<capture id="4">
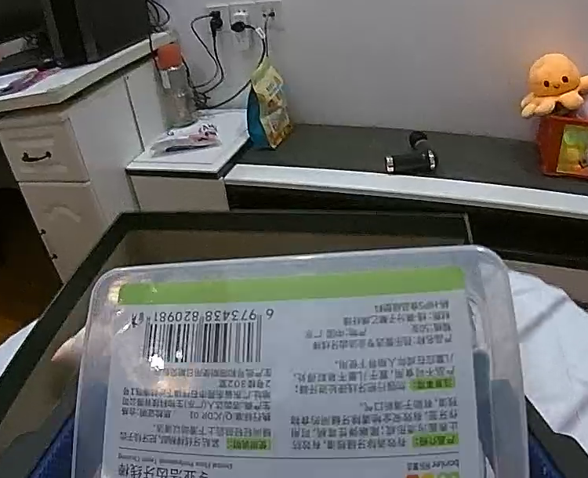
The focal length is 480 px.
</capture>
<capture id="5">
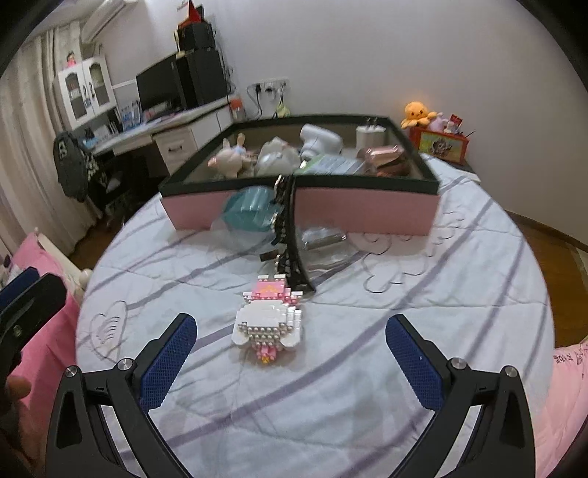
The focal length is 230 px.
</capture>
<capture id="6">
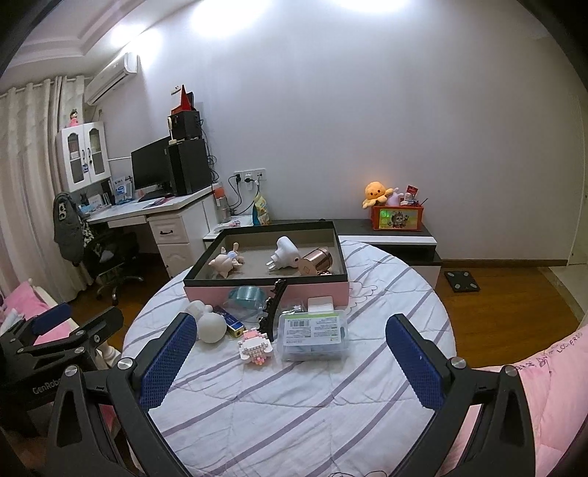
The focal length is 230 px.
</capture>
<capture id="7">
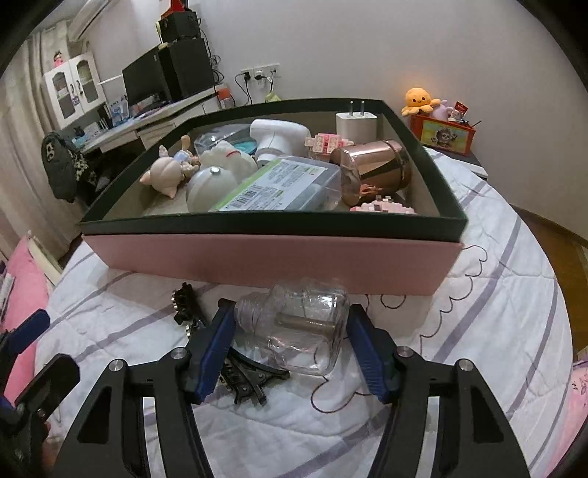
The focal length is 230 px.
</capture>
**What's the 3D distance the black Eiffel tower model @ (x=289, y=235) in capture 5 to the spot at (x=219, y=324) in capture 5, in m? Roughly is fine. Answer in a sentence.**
The vector from the black Eiffel tower model @ (x=289, y=235) in capture 5 to the spot at (x=219, y=324) in capture 5 has a length of 0.08 metres.

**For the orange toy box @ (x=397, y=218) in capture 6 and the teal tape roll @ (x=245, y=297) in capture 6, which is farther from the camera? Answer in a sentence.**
Seen from the camera, of the orange toy box @ (x=397, y=218) in capture 6 and the teal tape roll @ (x=245, y=297) in capture 6 the further one is the orange toy box.

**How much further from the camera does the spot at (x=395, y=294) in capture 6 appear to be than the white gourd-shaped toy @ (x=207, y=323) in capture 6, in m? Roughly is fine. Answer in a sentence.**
Along the viewing axis, the spot at (x=395, y=294) in capture 6 lies beyond the white gourd-shaped toy @ (x=207, y=323) in capture 6 by 0.05 metres.

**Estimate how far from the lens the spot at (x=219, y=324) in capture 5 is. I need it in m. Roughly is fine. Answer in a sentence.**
From the lens, the spot at (x=219, y=324) in capture 5 is about 0.16 metres away.

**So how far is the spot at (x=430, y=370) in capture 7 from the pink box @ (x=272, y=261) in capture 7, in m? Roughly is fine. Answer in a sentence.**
The direct distance between the spot at (x=430, y=370) in capture 7 and the pink box @ (x=272, y=261) in capture 7 works out to 0.09 metres.

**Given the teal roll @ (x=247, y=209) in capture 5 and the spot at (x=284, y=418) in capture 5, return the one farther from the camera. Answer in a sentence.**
Of the teal roll @ (x=247, y=209) in capture 5 and the spot at (x=284, y=418) in capture 5, the one sitting further away is the teal roll @ (x=247, y=209) in capture 5.

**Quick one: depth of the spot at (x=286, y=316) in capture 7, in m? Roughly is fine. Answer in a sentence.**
The range from the camera to the spot at (x=286, y=316) in capture 7 is 0.11 metres.

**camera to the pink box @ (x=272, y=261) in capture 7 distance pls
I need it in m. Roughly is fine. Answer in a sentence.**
In camera coordinates, the pink box @ (x=272, y=261) in capture 7 has a depth of 0.12 metres.

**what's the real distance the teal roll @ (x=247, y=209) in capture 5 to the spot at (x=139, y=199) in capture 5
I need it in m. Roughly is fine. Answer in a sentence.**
The distance of the teal roll @ (x=247, y=209) in capture 5 from the spot at (x=139, y=199) in capture 5 is about 2.06 metres.

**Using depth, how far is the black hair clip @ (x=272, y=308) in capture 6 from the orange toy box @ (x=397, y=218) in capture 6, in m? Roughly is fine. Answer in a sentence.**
The estimated distance from the orange toy box @ (x=397, y=218) in capture 6 to the black hair clip @ (x=272, y=308) in capture 6 is 1.21 metres.

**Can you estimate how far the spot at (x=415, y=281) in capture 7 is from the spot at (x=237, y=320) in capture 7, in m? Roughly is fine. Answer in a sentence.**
The distance from the spot at (x=237, y=320) in capture 7 to the spot at (x=415, y=281) in capture 7 is 0.10 metres.

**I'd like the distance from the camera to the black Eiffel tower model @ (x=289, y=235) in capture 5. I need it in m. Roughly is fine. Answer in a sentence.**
The black Eiffel tower model @ (x=289, y=235) in capture 5 has a depth from the camera of 0.17 metres.

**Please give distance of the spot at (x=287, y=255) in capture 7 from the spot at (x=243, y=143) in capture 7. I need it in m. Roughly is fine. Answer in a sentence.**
A string stretched from the spot at (x=287, y=255) in capture 7 to the spot at (x=243, y=143) in capture 7 would measure 0.15 metres.

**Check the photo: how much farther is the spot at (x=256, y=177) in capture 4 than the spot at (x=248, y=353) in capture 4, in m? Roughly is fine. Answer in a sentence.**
Along the optical axis, the spot at (x=256, y=177) in capture 4 is offset behind the spot at (x=248, y=353) in capture 4 by 1.12 metres.

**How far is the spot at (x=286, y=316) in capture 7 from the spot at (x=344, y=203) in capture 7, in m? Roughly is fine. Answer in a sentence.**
The distance of the spot at (x=286, y=316) in capture 7 from the spot at (x=344, y=203) in capture 7 is about 0.09 metres.

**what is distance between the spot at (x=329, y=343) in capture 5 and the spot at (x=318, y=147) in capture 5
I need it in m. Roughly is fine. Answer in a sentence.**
As the crow flies, the spot at (x=329, y=343) in capture 5 to the spot at (x=318, y=147) in capture 5 is 0.23 metres.

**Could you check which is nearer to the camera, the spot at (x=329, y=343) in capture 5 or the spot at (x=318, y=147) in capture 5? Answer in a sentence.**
Between the spot at (x=318, y=147) in capture 5 and the spot at (x=329, y=343) in capture 5, the nearer to the camera turns out to be the spot at (x=329, y=343) in capture 5.

